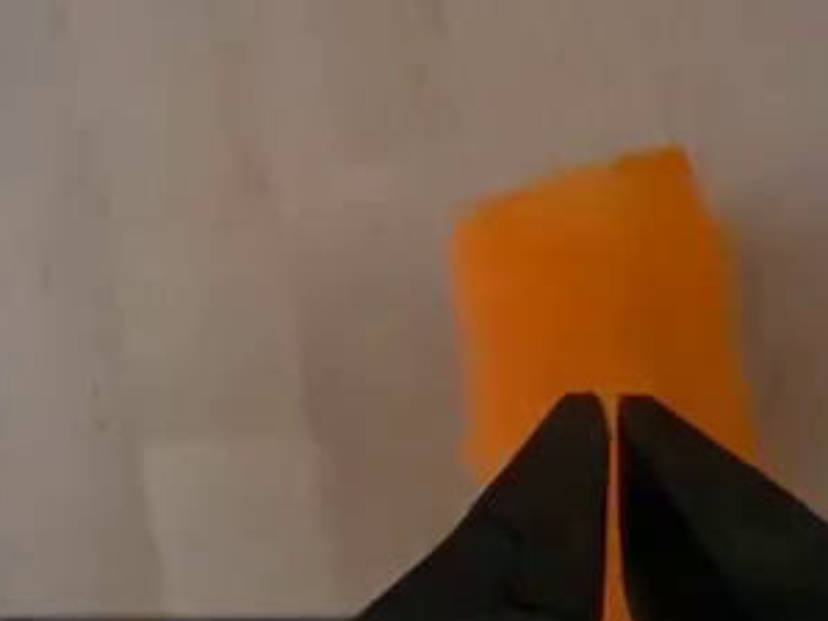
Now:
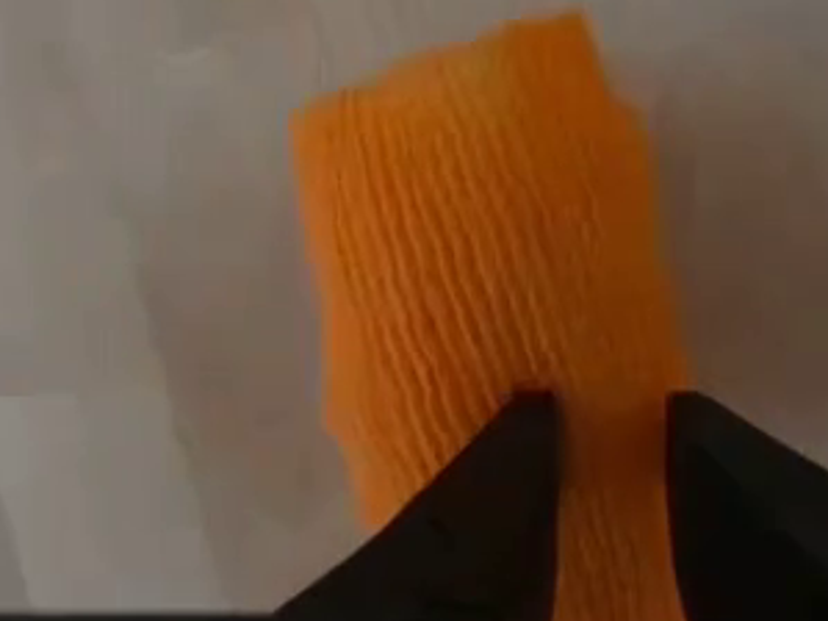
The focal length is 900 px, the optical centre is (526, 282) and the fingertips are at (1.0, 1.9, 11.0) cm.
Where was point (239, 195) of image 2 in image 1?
[393, 282]
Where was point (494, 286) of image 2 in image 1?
[607, 361]
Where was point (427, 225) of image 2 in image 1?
[555, 309]
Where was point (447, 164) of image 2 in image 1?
[572, 259]
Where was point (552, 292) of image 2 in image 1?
[653, 367]
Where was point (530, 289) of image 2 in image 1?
[636, 364]
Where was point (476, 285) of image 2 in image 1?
[593, 359]
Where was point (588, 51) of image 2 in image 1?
[686, 175]
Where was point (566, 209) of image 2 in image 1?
[664, 300]
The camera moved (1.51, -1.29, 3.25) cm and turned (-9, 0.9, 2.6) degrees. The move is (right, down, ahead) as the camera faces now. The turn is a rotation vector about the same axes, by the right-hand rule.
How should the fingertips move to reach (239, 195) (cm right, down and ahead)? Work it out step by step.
In image 1: (393, 282)
Lens distortion: small
Without the rotation = (393, 282) rotated by (9, -0.9, -2.6) degrees = (374, 146)
Parallax in x = 374 - 239 = 135 px
Pixels from centre = 374 - 526 = -152 px
Depth = (focal length * move right - pixels from centre * move ahead) / parallax = (900 * 1.51 - (-152) * 3.25) / 135 = (1359 - (-494)) / 135 = 1853 / 135 = 13.7 cm
Right of the camera = (x - centre x) * depth / focal length = (239 - 526) * 13.7 / 900 = -4.4 cm
Down from the camera = (y - centre y) * depth / focal length = (195 - 282) * 13.7 / 900 = -1.3 cm
From the fingertips = (right, down, depth) - fingertips = (-4.4, -1.3, 13.7) - (1.0, 1.9, 11.0) = (-5.4, -3.2, 2.7) cm
Between the fingers? no
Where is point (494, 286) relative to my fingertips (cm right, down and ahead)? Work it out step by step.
In image 1: (607, 361)
Lens distortion: small
Without the rotation = (607, 361) rotated by (9, -0.9, -2.6) degrees = (593, 216)
Parallax in x = 593 - 494 = 99 px
Pixels from centre = 593 - 526 = 67 px
Depth = (focal length * move right - pixels from centre * move ahead) / parallax = (900 * 1.51 - 67 * 3.25) / 99 = (1359 - 217.75) / 99 = 1141.25 / 99 = 11.5 cm
Right of the camera = (x - centre x) * depth / focal length = (494 - 526) * 11.5 / 900 = -0.4 cm
Down from the camera = (y - centre y) * depth / focal length = (286 - 282) * 11.5 / 900 = 0.1 cm
From the fingertips = (right, down, depth) - fingertips = (-0.4, 0.1, 11.5) - (1.0, 1.9, 11.0) = (-1.4, -1.8, 0.5) cm
Between the fingers? maybe
